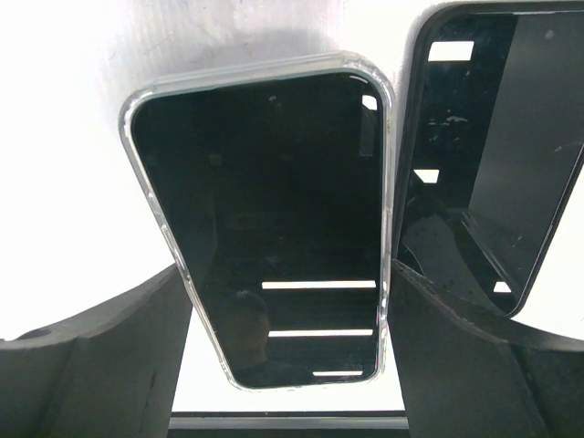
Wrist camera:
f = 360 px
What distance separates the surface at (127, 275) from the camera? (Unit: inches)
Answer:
About 7.8 in.
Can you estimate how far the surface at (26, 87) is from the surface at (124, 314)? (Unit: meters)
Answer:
My estimate is 0.123 m.
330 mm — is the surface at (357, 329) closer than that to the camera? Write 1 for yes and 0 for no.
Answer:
1
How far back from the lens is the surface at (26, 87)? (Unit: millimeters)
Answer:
Depth: 149 mm.
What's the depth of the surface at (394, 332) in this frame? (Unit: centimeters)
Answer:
Depth: 13.0 cm.
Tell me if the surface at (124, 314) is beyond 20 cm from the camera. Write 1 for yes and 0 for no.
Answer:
0
